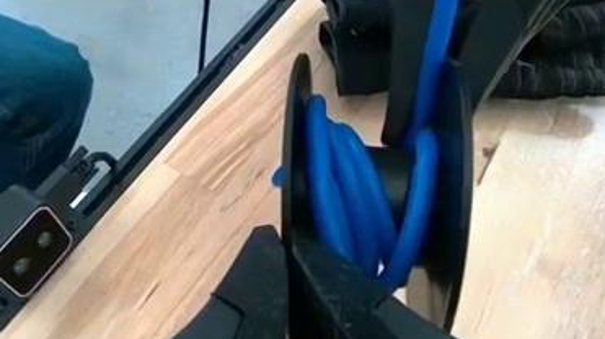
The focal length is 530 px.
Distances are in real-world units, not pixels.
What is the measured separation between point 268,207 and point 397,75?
0.199 metres

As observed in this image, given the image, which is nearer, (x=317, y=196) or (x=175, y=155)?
(x=317, y=196)

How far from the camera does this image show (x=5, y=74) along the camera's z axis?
0.605 metres

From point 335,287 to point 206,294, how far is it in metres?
0.223

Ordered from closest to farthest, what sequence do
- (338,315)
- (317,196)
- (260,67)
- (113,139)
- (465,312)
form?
(338,315)
(317,196)
(465,312)
(260,67)
(113,139)

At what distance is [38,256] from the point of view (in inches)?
10.48

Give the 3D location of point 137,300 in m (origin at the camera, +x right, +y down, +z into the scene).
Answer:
(-0.092, 0.073, 0.283)

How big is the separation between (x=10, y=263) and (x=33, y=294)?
0.121 feet

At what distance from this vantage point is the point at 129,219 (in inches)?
12.26

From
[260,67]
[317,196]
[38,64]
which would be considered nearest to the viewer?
[317,196]

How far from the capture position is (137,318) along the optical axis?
27.8cm

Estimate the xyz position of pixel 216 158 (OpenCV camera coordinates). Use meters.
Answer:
(-0.057, -0.007, 0.339)

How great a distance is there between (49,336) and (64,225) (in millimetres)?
60

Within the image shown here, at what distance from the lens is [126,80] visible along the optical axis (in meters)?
1.410

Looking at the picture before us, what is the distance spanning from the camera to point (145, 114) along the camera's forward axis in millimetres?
1343

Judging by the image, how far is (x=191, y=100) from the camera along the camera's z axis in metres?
0.373

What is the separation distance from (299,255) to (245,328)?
2.7cm

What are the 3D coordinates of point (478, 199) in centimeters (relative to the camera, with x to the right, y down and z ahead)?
(10.4, 1.8, 33.2)

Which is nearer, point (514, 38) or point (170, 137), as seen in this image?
point (514, 38)

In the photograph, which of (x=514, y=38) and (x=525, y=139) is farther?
(x=525, y=139)

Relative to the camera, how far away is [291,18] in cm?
41.9

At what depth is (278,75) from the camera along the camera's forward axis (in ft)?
1.259

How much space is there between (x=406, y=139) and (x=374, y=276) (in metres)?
0.036
